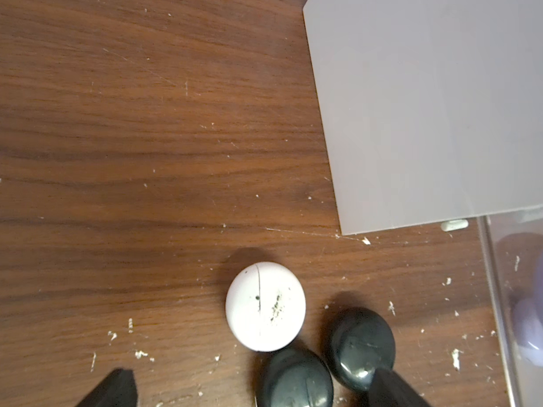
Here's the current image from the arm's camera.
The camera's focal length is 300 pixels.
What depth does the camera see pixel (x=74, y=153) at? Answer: 16.6cm
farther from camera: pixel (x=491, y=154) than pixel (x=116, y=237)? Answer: no
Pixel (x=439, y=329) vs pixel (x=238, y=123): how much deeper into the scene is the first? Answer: 3.7cm
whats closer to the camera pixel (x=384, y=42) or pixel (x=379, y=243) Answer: pixel (x=384, y=42)
